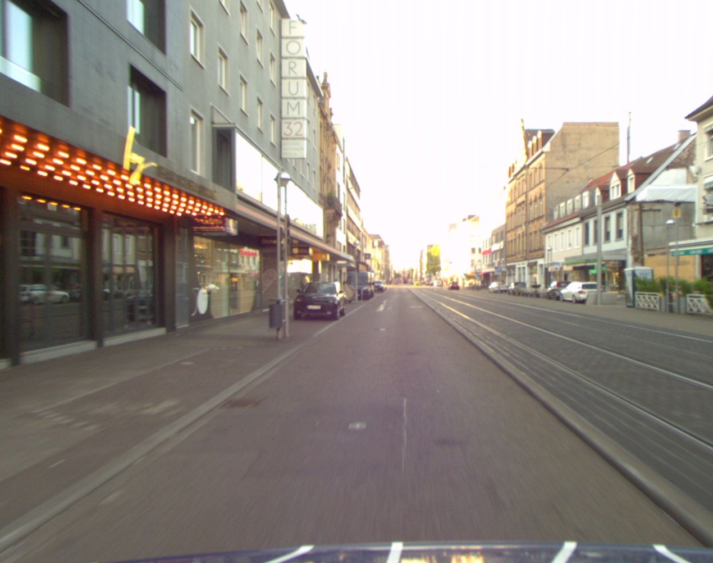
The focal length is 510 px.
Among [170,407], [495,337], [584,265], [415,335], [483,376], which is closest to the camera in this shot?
[170,407]

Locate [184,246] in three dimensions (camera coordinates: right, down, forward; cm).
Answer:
(-505, -104, 1569)

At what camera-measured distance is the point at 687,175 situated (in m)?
34.8

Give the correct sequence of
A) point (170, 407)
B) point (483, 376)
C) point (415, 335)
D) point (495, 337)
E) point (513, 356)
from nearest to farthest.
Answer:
1. point (170, 407)
2. point (483, 376)
3. point (513, 356)
4. point (495, 337)
5. point (415, 335)

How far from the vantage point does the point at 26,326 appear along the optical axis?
1059 cm

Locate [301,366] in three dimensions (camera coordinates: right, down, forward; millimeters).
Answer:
(-1056, 1701, 10248)

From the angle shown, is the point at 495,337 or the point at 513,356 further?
the point at 495,337

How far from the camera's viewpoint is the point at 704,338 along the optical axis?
13325 millimetres

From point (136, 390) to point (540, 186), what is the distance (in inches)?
2290

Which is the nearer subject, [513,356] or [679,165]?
[513,356]

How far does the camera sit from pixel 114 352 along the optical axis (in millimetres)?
11763

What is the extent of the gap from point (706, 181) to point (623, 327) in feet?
52.7

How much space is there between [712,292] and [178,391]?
19941mm

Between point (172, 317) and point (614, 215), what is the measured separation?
34848mm

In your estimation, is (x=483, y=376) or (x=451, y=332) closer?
(x=483, y=376)

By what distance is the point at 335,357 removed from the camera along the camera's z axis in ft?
36.8

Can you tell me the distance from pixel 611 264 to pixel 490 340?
93.2ft

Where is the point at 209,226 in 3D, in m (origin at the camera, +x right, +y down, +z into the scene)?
(-4.20, -1.58, 15.28)

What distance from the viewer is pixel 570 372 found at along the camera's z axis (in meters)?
8.30

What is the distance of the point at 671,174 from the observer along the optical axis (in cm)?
3490

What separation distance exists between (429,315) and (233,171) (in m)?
10.3

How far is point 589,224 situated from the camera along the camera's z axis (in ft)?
142

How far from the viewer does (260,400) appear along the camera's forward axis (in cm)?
755
